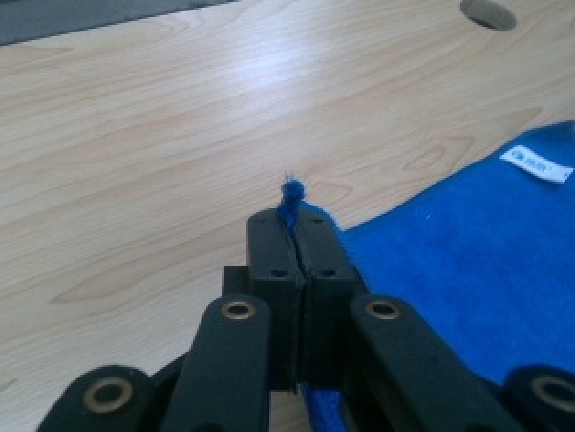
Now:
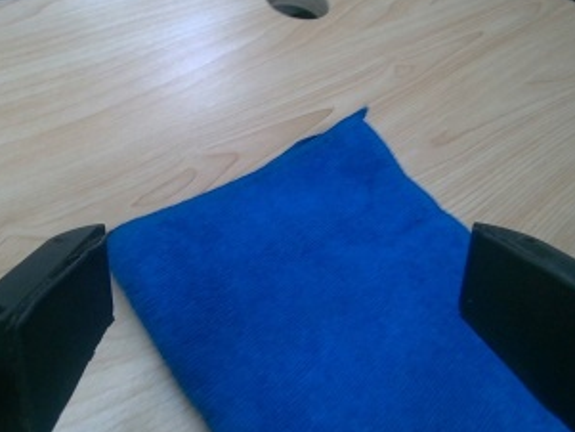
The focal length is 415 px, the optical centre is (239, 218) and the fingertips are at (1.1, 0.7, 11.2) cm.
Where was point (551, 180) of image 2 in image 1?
out of view
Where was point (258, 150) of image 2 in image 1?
[488, 136]
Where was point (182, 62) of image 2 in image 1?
[407, 59]
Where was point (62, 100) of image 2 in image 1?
[323, 82]
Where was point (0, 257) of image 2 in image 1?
[316, 196]
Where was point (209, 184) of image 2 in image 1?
[457, 159]
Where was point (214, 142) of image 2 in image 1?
[453, 126]
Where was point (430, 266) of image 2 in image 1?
out of view
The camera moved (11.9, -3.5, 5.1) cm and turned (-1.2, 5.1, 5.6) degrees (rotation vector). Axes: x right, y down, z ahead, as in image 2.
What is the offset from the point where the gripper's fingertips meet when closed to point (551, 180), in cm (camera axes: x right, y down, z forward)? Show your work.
Same point in image 1: out of view, so can't triangulate
Depth by eye ≈ 24.1 cm
Right of the camera ≈ 18.3 cm
Down from the camera ≈ -2.2 cm
Offset = (right, down, depth) − fingertips = (18.3, -2.2, 24.1) − (1.1, 0.7, 11.2) = (17.2, -2.9, 12.9) cm
Between the fingers? no
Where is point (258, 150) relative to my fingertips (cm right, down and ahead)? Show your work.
Same point in image 1: (488, 136)
Lens distortion: small
Corrected for the turn = (488, 136) rotated by (1.2, -5.1, -5.6) degrees = (432, 110)
Disparity in x = 432 − 258 = 174 px
Pixels from centre = 432 − 239 = 193 px
Depth = (focal length × move right − pixels from centre × move ahead) ÷ disparity = (415 × 11.9 − 193 × 5.1) ÷ 174 = (4938.5 − 984.3) ÷ 174 = 3954.2 ÷ 174 = 22.7 cm
Right of the camera = (x − centre x) × depth ÷ focal length = (258 − 239) × 22.7 ÷ 415 = 1.0 cm
Down from the camera = (y − centre y) × depth ÷ focal length = (150 − 218) × 22.7 ÷ 415 = -3.7 cm
Offset = (right, down, depth) − fingertips = (1.0, -3.7, 22.7) − (1.1, 0.7, 11.2) = (-0.1, -4.4, 11.5) cm
Between the fingers? no
